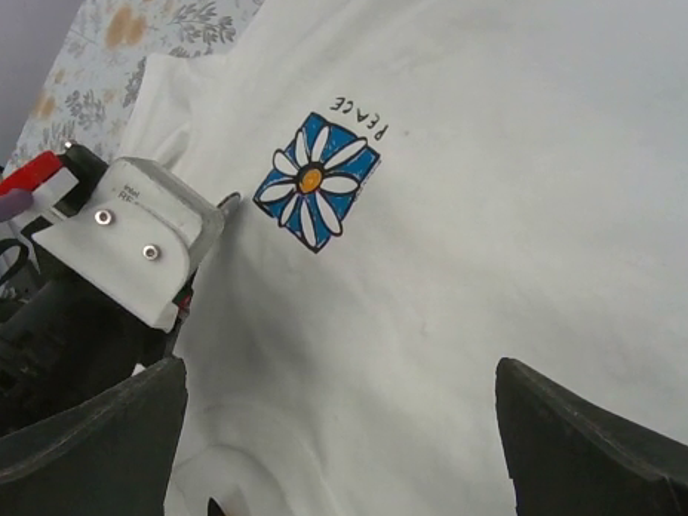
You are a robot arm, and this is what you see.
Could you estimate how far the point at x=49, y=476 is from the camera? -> About 79 mm
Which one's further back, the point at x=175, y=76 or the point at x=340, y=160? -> The point at x=175, y=76
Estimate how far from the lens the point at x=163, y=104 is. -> About 484 mm
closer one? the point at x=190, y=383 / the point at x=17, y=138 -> The point at x=190, y=383
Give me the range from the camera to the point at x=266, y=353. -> About 345 mm
